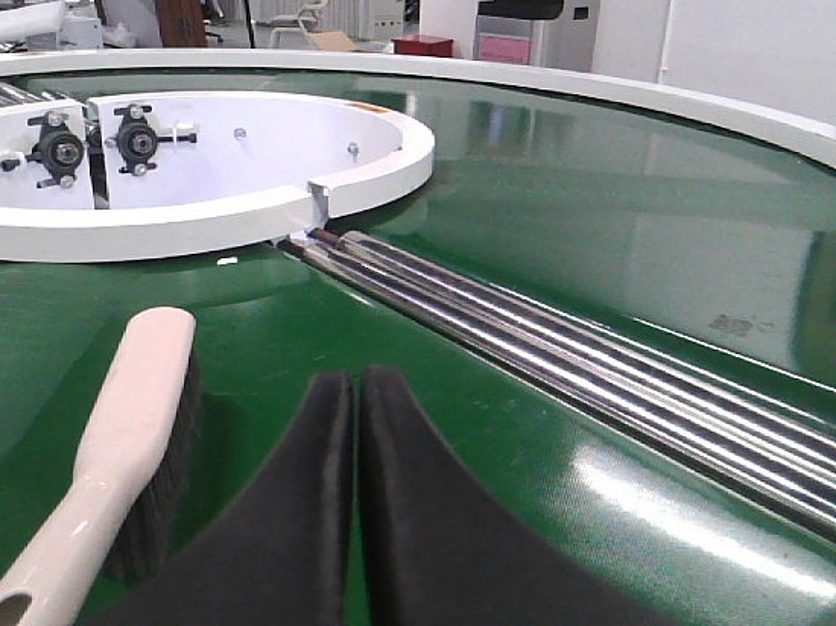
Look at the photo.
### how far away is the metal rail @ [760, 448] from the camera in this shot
407 mm.

